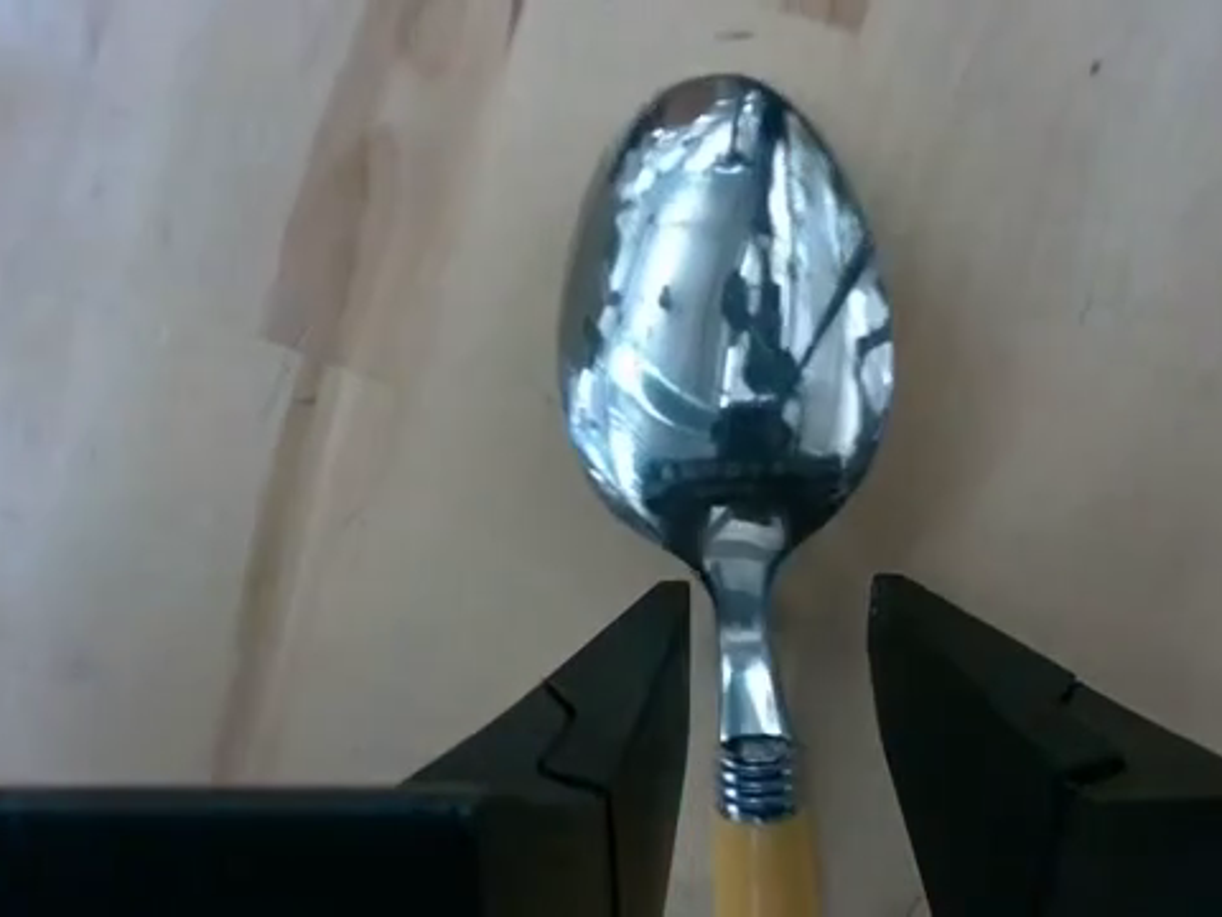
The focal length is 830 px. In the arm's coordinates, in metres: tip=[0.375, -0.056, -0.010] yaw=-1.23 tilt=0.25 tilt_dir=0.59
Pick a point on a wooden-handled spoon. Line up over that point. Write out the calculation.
Wooden-handled spoon: pixel (731, 485)
Where the gripper would land: (783, 610)
Offset right in the picture ≈ -0.006 m
Offset up in the picture ≈ 0.018 m
Picture right, in the arm's axes = (cos(yaw), sin(yaw)) = (cos(-1.23), sin(-1.23)) = (0.334, -0.942)
Picture up, in the arm's axes = (-sin(yaw), cos(yaw)) = (0.942, 0.334)
Move = offset right × picture right + offset up × picture up = -0.006 × (0.334, -0.942) + 0.018 × (0.942, 0.334) = (0.015, 0.012) m
Goal = tip + move = (0.375, -0.056) + (0.015, 0.012) = (0.390, -0.044) m
Length of the move = √(0.015² + 0.012²) = 0.019 m
Already lined up (within 0.02 m)? 0.019 < 0.02, so yes
